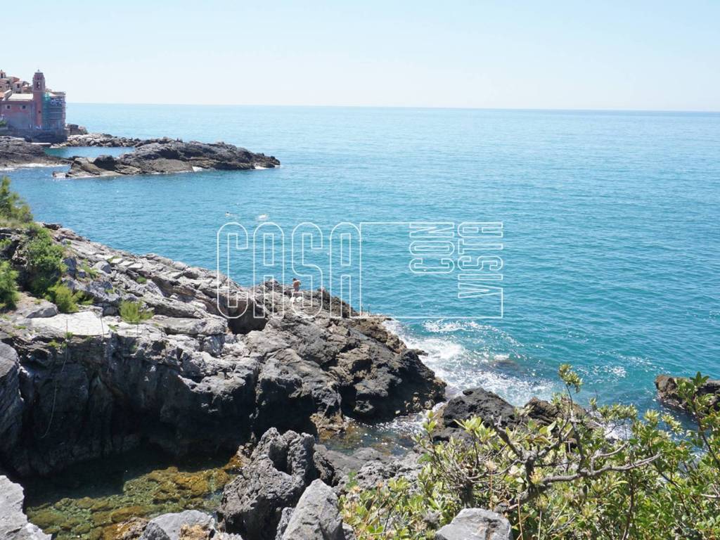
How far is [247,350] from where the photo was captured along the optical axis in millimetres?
28406

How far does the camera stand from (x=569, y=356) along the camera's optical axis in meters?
35.7

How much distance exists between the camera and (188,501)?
66.4 feet

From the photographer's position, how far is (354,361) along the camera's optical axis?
3031 cm

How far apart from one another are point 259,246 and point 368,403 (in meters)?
32.0

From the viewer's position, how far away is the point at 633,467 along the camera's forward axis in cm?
817

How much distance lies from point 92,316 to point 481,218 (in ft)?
174

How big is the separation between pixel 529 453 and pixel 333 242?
51.2 metres

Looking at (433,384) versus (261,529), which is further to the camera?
(433,384)

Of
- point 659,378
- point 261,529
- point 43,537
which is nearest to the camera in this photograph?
point 43,537

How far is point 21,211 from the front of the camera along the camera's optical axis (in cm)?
2966

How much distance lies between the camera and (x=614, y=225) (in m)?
66.8

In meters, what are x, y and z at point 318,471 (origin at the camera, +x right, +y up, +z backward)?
(-1.41, -6.80, -20.41)

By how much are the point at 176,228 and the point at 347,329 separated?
36.7m

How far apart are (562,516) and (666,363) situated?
1177 inches

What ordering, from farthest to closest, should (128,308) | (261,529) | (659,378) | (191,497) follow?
(659,378) → (128,308) → (191,497) → (261,529)

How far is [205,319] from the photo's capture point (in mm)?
28953

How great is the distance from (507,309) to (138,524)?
30333mm

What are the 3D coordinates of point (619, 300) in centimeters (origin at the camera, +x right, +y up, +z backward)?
(1896, -224, -4425)

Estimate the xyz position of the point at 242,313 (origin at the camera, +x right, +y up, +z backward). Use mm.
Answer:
(-6239, -2342, -32219)

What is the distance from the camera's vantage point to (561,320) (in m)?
40.6

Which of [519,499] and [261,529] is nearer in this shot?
[519,499]

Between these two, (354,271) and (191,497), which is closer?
(191,497)
